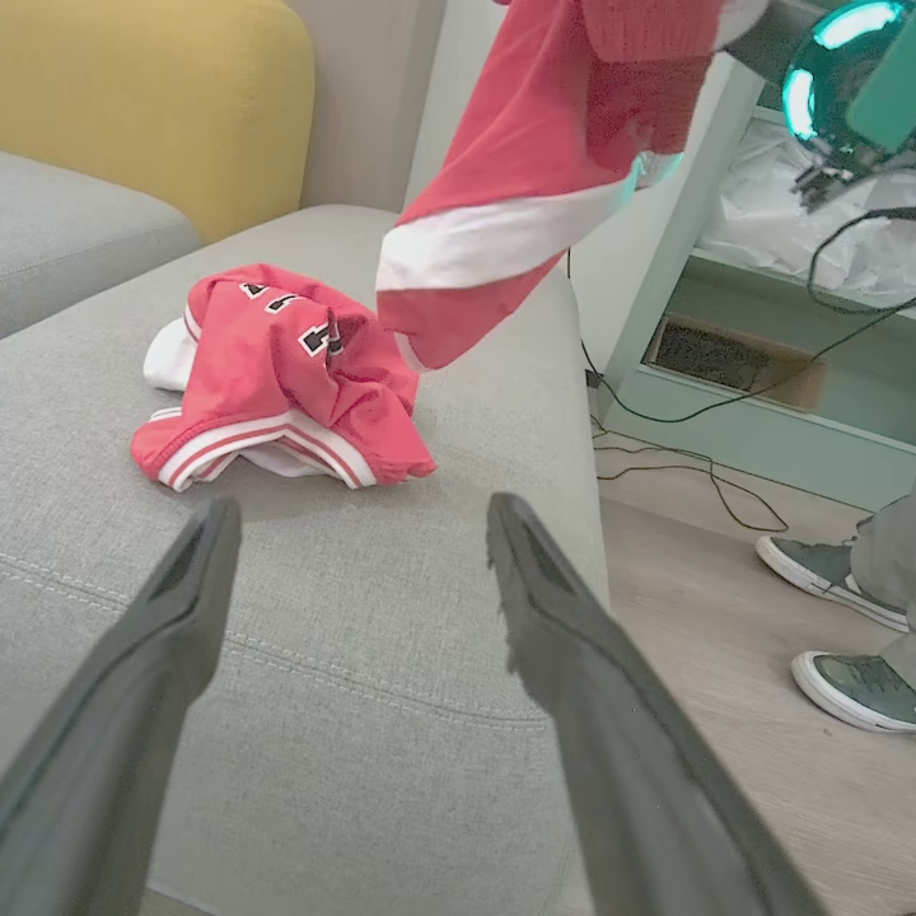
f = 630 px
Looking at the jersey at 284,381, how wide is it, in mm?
Maybe 129 mm.
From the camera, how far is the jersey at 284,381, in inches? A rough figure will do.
It's 14 in away.
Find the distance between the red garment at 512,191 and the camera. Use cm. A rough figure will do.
The depth is 24 cm.
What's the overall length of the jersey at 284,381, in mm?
I'd say 193 mm.
